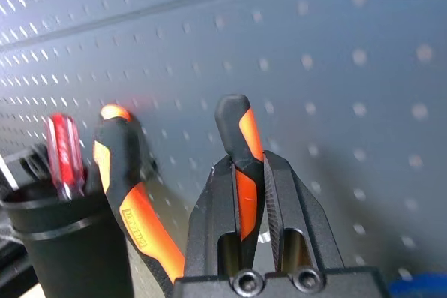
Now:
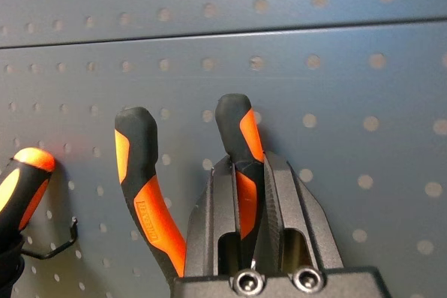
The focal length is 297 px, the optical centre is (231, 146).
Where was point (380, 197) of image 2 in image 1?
[371, 125]
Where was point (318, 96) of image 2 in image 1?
[307, 42]
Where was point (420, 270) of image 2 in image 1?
[411, 183]
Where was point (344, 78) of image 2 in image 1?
[326, 22]
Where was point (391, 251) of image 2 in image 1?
[385, 169]
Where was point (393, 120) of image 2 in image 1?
[373, 55]
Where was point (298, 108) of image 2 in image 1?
[292, 55]
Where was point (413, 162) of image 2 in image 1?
[396, 91]
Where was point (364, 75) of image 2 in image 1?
[343, 16]
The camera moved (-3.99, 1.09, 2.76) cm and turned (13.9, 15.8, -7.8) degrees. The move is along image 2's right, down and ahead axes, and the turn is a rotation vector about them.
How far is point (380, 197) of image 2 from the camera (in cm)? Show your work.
Match in image 1: (371, 125)
Lens distortion: small
Corrected for the turn = (371, 125) rotated by (-13.9, -15.8, 7.8) degrees = (279, 209)
Shift in x = 279 - 380 = -101 px
Pixels from centre = 279 - 231 = 48 px
Depth = (focal length × move right - pixels from centre × move ahead) / shift = (297 × (-3.99) - 48 × 2.76) / (-101) = (-1185.03 - 132.48) / (-101) = -1317.51 / (-101) = 13.0 cm
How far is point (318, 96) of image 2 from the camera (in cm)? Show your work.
Match in image 1: (307, 42)
Lens distortion: small
Corrected for the turn = (307, 42) rotated by (-13.9, -15.8, 7.8) degrees = (229, 125)
Shift in x = 229 - 318 = -89 px
Pixels from centre = 229 - 231 = -2 px
Depth = (focal length × move right - pixels from centre × move ahead) / shift = (297 × (-3.99) - (-2) × 2.76) / (-89) = (-1185.03 - (-5.52)) / (-89) = -1179.51 / (-89) = 13.3 cm
